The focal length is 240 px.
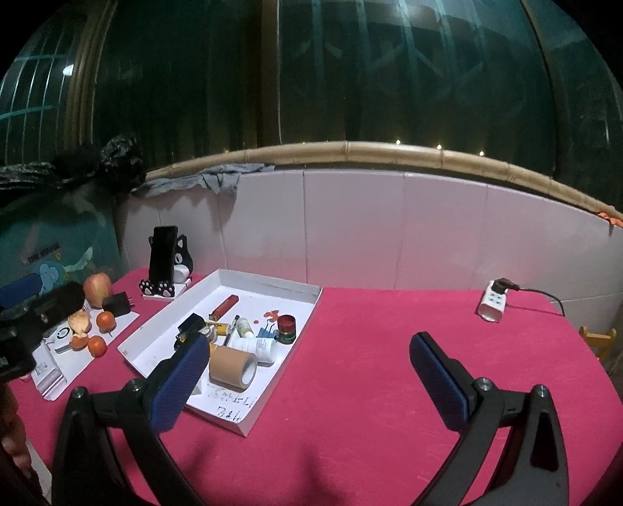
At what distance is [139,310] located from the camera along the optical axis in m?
0.427

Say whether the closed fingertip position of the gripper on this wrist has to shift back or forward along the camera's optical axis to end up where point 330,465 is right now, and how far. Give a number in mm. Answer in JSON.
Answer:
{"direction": "forward", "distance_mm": 54}

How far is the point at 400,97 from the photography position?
1.674 feet

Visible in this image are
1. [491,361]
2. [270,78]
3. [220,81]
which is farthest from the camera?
[220,81]

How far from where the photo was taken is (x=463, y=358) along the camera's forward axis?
29.7 centimetres

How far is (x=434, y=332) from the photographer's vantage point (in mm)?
362

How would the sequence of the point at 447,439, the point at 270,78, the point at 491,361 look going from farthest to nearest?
the point at 270,78
the point at 491,361
the point at 447,439

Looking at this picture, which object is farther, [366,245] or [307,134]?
[307,134]

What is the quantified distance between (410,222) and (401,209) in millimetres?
32

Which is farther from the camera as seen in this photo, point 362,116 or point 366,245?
point 362,116

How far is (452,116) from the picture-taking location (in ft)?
1.640

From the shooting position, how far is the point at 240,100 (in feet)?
1.698

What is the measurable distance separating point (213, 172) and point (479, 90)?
790mm

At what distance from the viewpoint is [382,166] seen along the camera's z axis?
17.62 inches

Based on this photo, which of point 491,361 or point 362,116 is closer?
point 491,361

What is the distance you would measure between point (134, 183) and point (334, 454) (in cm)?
71.2

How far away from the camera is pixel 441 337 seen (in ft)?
1.143

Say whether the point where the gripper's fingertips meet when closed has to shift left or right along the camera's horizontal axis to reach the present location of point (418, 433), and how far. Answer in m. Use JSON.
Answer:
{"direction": "right", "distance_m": 0.125}

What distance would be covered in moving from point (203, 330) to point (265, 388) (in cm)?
17.1

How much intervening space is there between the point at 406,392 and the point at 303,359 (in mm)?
158

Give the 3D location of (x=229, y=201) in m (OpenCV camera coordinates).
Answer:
(-0.173, -0.132, 0.489)

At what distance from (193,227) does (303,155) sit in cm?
30.7

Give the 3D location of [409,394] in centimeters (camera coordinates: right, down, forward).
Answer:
(13.1, 17.3, 26.0)

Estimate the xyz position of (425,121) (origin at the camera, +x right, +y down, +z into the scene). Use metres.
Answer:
(0.323, -0.392, 0.523)

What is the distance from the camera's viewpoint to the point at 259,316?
1.409 ft

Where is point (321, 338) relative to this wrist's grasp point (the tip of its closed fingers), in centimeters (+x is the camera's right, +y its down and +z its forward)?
(1.8, 8.7, 24.6)

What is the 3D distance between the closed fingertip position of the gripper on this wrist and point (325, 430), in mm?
184
